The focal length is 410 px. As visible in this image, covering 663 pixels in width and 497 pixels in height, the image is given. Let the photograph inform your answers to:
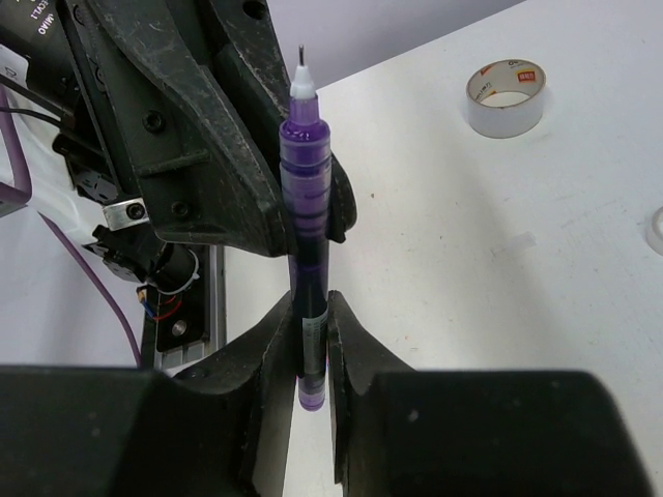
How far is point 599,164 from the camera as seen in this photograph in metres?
0.42

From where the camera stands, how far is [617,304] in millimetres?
347

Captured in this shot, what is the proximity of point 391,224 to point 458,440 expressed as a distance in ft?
1.46

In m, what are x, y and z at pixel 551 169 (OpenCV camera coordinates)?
(0.237, -0.092, 0.434)

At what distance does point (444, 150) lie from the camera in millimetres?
497

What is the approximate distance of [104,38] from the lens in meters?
0.12

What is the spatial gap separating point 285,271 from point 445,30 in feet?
1.57

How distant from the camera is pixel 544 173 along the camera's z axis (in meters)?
0.43

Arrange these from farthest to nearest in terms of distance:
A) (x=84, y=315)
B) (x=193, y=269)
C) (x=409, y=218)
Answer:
1. (x=84, y=315)
2. (x=193, y=269)
3. (x=409, y=218)

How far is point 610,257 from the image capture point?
36.9 centimetres

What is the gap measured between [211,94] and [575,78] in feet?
1.75

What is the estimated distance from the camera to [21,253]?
2.343 ft

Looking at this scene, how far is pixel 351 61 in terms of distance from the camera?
0.67 m

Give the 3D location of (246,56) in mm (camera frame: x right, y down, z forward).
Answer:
(-23, -53, 108)

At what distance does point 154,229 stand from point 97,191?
0.18 metres

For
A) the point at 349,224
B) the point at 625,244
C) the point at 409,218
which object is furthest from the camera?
the point at 409,218

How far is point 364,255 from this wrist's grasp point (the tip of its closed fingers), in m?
0.32

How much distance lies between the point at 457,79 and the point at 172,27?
52.5 centimetres

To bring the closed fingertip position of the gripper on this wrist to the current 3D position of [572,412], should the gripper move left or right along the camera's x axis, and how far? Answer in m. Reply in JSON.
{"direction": "right", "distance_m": 0.026}

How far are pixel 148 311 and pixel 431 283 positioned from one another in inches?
13.62

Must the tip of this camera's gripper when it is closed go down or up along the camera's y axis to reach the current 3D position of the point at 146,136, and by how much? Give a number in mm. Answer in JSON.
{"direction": "up", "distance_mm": 54}

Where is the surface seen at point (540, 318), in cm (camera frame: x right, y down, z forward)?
(18.8, 5.8, 36.4)

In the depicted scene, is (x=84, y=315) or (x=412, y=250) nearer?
(x=412, y=250)

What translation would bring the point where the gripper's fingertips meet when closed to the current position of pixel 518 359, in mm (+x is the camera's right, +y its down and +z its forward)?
(170, 76, 204)

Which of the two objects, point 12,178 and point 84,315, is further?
point 84,315

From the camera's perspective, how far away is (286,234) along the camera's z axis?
0.279 ft

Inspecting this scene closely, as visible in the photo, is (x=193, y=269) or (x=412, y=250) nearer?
(x=412, y=250)
